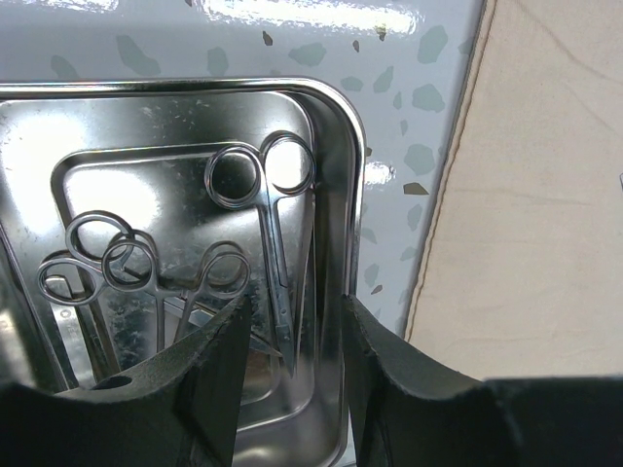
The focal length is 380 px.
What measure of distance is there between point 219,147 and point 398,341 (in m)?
0.124

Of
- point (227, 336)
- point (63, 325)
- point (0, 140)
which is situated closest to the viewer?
point (227, 336)

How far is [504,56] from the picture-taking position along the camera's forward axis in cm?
19.8

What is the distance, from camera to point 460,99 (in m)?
0.203

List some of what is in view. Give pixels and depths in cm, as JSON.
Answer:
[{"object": "steel tray", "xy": [357, 184], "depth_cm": 15.8}]

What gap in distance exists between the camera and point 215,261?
199 mm

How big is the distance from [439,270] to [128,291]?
0.186 m

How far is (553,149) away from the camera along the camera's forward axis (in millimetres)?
236

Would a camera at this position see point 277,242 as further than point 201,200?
Yes

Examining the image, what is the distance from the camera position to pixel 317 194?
0.652ft

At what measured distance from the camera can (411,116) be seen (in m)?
0.201

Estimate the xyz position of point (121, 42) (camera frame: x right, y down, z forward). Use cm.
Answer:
(-7.8, -7.7, 14.8)

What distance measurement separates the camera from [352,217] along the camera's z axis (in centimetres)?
16.5

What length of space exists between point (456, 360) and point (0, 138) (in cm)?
31.1

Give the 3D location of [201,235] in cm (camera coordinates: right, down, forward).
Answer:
(-5.9, 0.0, 19.2)

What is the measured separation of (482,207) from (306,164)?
12.0 cm

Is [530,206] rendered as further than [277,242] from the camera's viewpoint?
Yes

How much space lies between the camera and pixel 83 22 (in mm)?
142
